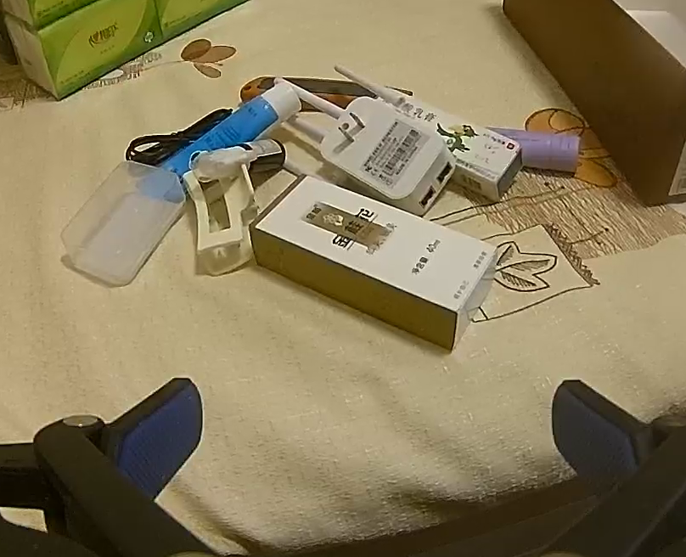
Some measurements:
I need the actual distance from point x=364, y=458 to point x=306, y=457, not the on-screen one. I need it in centimetres.
That's roughly 3.1 cm.

Need to know the nearer one: point x=460, y=98 or point x=525, y=471.
Point x=525, y=471 is closer.

hey which is further back, point x=306, y=457 or point x=140, y=538
Farther: point x=306, y=457

